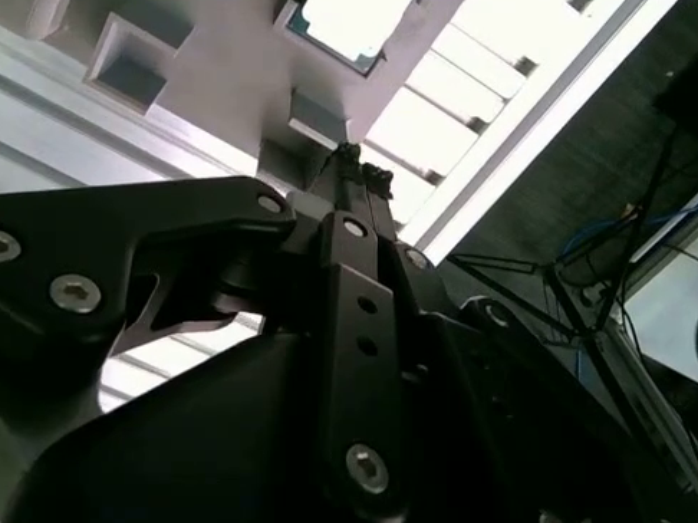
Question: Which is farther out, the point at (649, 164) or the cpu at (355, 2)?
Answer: the point at (649, 164)

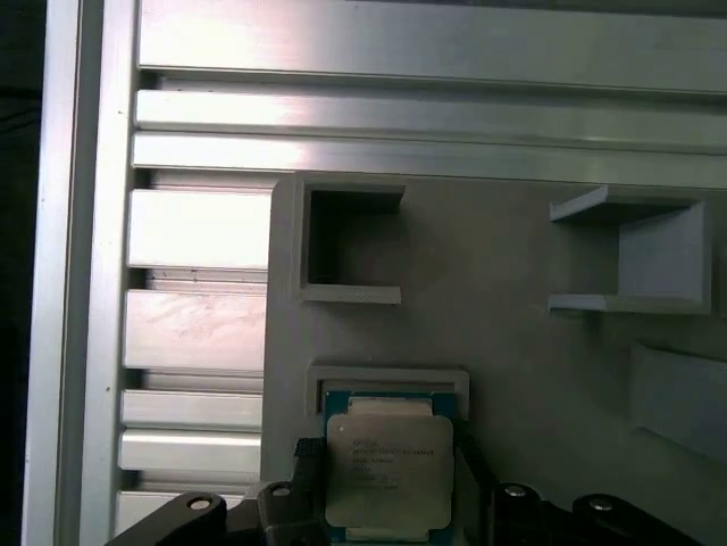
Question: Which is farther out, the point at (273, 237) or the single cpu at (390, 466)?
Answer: the point at (273, 237)

